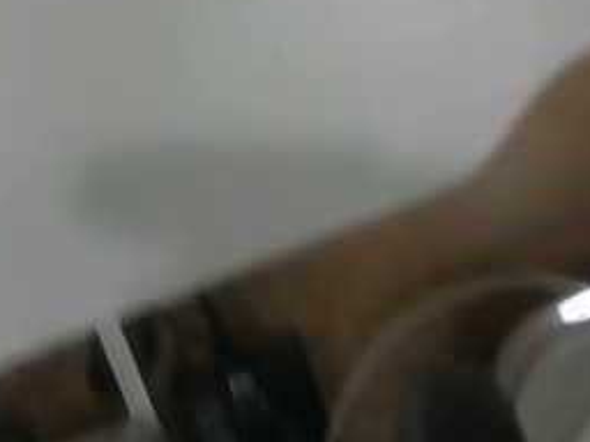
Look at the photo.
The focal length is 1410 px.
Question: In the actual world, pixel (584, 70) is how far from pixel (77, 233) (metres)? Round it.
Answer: 0.8m

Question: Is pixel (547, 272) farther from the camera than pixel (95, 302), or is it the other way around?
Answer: pixel (547, 272)

